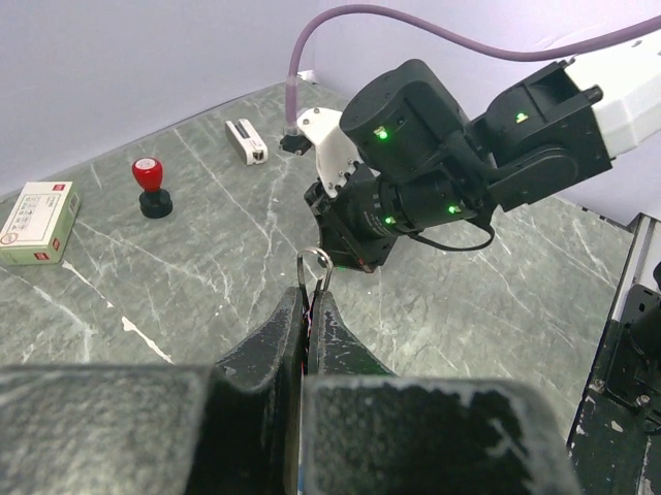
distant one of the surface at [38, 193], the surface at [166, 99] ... surface at [166, 99]
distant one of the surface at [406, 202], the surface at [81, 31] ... surface at [81, 31]
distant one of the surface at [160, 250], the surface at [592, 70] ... surface at [160, 250]
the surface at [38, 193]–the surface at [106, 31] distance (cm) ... 24.7
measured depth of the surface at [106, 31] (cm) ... 55.6
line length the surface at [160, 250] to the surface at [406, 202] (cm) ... 32.8
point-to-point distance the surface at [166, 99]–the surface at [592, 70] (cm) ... 63.9
